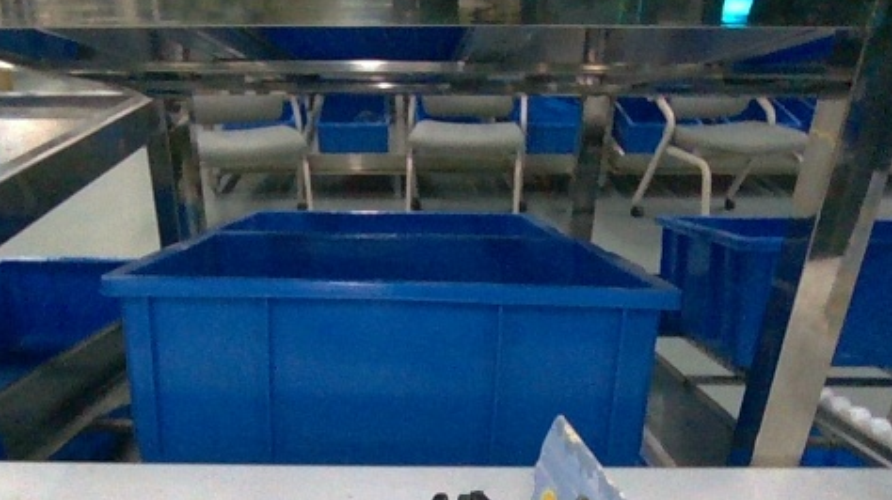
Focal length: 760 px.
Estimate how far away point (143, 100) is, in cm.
115.9
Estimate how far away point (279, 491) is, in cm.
55.6
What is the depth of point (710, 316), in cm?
108.6
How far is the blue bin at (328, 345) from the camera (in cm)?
63.4
